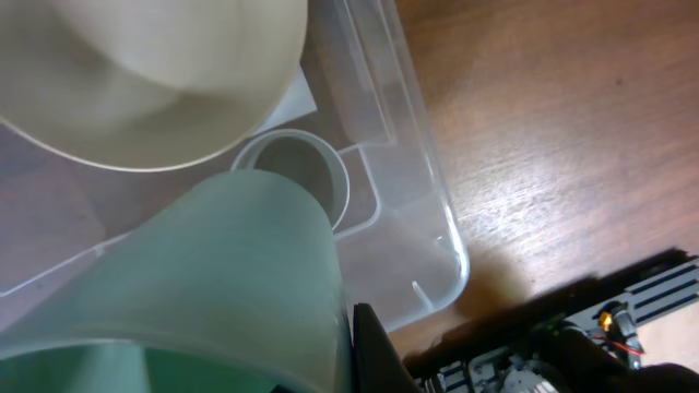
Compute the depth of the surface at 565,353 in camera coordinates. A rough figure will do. 35 centimetres.
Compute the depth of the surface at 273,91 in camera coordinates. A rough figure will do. 23 centimetres.
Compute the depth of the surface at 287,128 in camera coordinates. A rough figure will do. 30 centimetres.
